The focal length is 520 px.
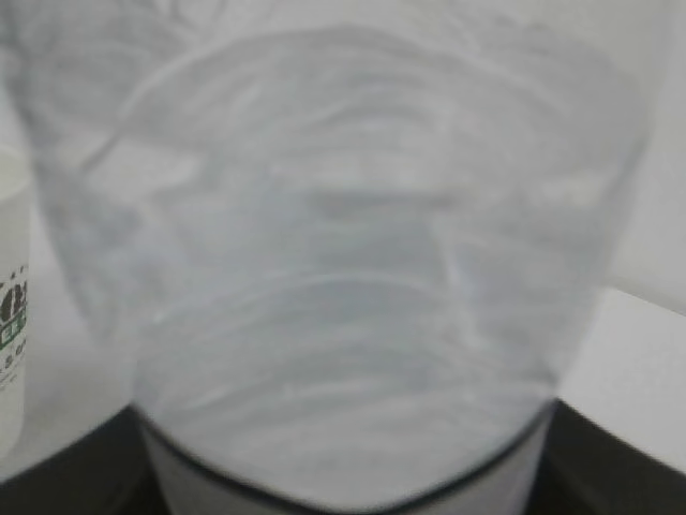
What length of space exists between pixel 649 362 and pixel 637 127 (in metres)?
0.172

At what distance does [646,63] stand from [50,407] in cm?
44.2

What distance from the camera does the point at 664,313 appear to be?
434mm

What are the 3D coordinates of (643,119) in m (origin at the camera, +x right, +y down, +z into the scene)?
(0.218, -0.087, 0.388)

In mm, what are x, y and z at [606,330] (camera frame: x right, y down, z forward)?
(202, 72, 410)

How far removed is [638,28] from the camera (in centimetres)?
35.7

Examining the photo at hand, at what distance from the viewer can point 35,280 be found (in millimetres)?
396

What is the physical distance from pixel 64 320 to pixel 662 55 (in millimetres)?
450

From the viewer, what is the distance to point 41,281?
0.395 metres

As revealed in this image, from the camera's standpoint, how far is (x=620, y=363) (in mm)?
383

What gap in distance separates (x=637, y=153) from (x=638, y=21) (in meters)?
0.097

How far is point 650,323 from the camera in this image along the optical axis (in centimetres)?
42.2

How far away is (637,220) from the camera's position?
0.431m

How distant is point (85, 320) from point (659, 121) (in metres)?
0.433

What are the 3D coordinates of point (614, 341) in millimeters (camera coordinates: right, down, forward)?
(204, 78, 401)

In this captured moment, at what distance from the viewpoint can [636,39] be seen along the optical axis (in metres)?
0.361

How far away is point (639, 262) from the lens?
449mm

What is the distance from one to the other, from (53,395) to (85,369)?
0.91 inches
